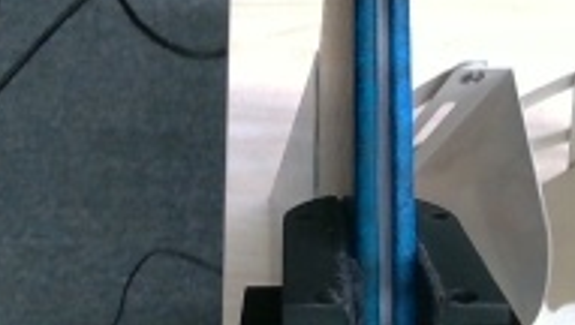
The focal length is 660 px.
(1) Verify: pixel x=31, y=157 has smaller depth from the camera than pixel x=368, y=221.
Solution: No.
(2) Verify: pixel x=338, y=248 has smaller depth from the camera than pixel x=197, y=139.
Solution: Yes.
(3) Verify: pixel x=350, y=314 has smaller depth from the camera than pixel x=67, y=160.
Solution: Yes.
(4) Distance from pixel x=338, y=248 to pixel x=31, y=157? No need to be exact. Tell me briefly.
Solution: Approximately 105cm.
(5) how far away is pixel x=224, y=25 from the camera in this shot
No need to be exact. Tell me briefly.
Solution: Estimated at 118cm.
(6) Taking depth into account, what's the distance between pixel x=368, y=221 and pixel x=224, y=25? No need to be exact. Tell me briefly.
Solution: Close to 113cm.
